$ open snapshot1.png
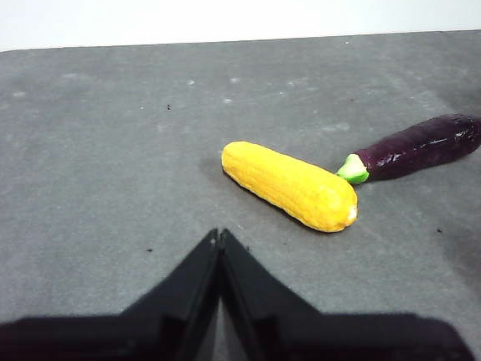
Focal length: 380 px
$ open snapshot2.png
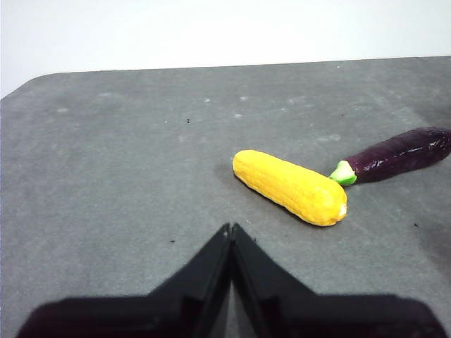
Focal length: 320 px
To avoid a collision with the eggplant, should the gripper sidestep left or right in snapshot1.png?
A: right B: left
B: left
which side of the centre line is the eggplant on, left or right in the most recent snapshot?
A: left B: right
B: right
